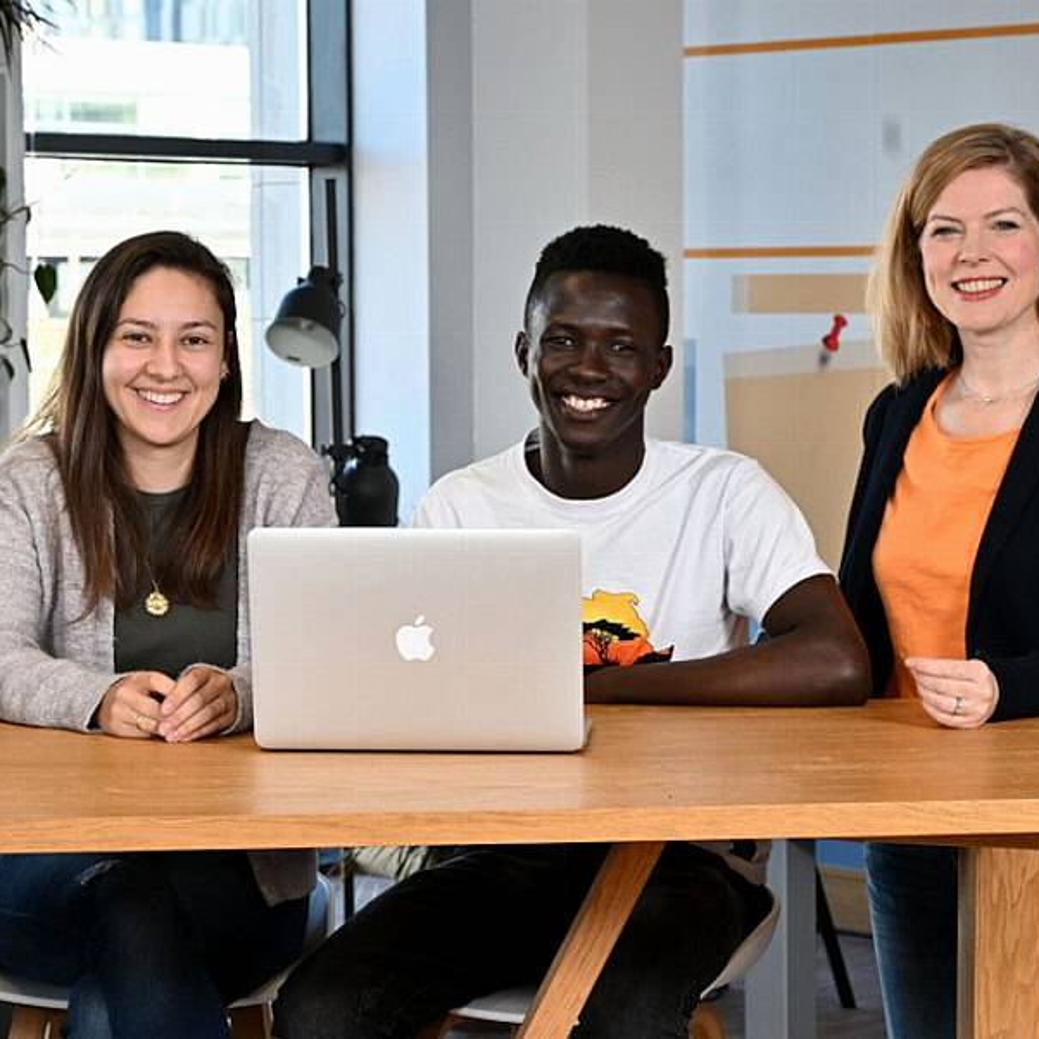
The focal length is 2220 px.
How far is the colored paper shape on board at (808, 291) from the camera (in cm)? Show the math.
Edges: (732, 294), (866, 293)
Real size: about 29.5 cm
Apparent size = sqrt((866 - 732)^2 + (294 - 293)^2) = 134 px
Distance from the camera = focal length * real size / apparent size = 2220 * 29.5 / 134 = 488.7 cm
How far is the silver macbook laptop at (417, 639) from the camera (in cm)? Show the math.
Edges: (248, 643), (584, 643)
Real size: about 33.9 cm
Apparent size = 584 - 248 = 336 px
Distance from the camera = focal length * real size / apparent size = 2220 * 33.9 / 336 = 224.0 cm
